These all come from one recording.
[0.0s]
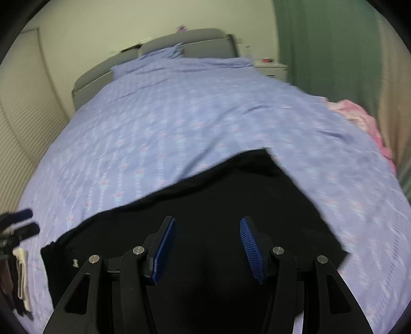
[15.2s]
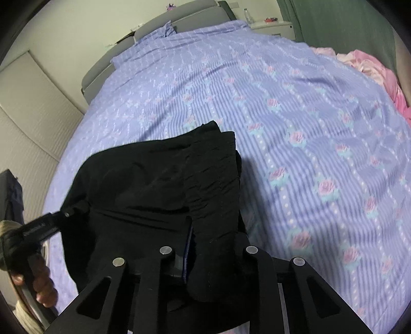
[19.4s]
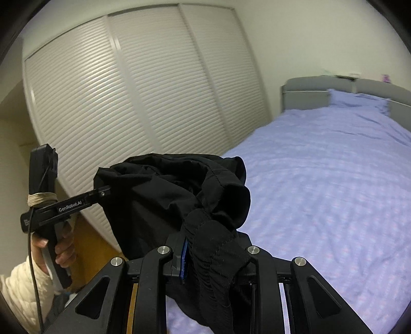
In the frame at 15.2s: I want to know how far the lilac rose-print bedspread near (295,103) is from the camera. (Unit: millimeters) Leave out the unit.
197
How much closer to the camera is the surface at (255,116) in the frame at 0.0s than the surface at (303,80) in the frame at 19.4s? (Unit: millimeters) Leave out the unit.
843
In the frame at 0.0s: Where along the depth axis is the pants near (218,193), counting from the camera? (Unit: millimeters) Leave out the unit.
251
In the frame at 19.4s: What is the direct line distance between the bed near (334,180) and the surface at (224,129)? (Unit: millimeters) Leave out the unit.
1333
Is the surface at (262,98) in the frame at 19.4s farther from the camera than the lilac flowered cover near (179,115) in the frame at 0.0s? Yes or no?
Yes
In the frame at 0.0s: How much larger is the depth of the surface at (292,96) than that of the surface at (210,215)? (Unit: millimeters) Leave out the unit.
235
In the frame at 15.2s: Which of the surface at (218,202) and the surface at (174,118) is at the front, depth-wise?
surface at (218,202)
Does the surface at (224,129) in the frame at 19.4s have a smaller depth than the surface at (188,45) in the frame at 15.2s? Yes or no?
No
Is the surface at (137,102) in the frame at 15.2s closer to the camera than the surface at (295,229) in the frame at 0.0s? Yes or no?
No
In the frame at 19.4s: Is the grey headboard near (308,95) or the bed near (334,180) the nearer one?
bed
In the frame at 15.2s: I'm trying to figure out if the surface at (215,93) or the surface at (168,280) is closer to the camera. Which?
surface at (168,280)
